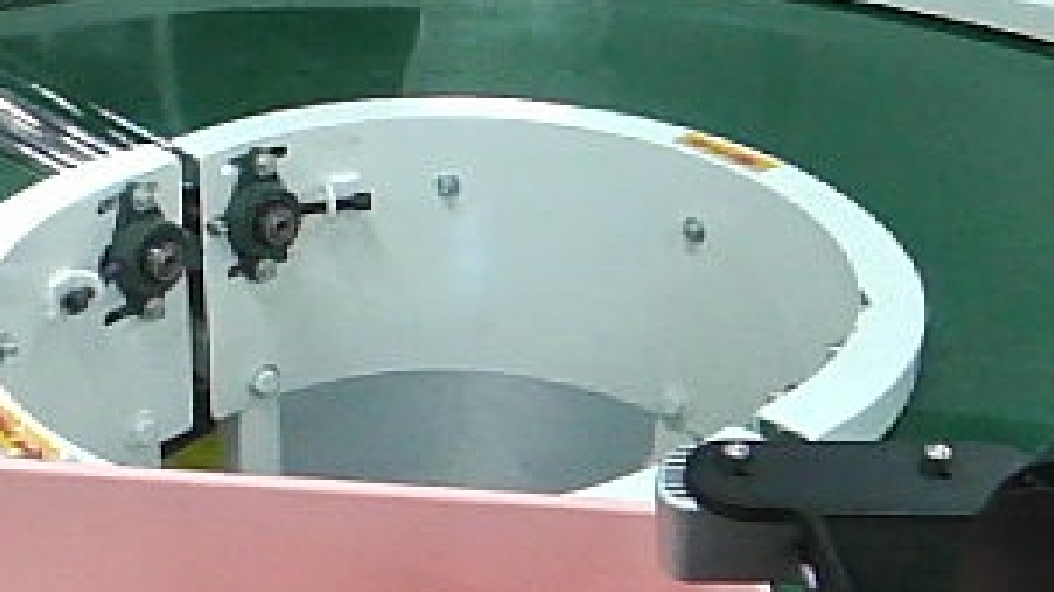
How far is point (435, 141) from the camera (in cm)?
134.6
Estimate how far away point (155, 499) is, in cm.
49.0
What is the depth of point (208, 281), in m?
1.337
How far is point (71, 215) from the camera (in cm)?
119.3
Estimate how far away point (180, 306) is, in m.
1.330
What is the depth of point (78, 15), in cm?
173.3
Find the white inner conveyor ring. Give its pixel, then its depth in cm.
(467, 285), 140.3 cm
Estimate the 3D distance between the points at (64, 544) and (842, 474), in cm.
22.8
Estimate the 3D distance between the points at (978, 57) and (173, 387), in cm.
85.6
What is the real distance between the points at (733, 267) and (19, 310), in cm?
51.6
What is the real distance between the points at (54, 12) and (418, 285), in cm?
57.6
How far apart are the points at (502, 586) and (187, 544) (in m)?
0.095
